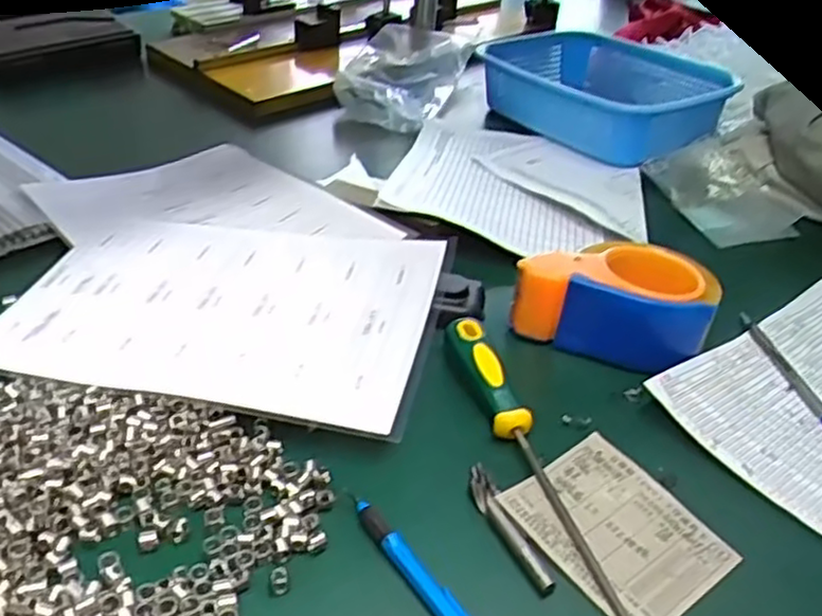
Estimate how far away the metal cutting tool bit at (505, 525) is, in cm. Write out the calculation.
Opposite edges: (470, 470), (547, 595)
Real span: about 8.2 cm
Span in pixels = sqrt((547 - 470)^2 + (595 - 470)^2) = 147 px
Focal length: about 760 px
Distance = focal length * real span / span in pixels = 760 * 8.2 / 147 = 42.4 cm
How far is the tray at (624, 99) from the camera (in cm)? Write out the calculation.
Opposite edges: (475, 51), (717, 121)
Real span: about 30.9 cm
Span in pixels = sqrt((717 - 475)^2 + (121 - 51)^2) = 252 px
Distance = focal length * real span / span in pixels = 760 * 30.9 / 252 = 93.2 cm
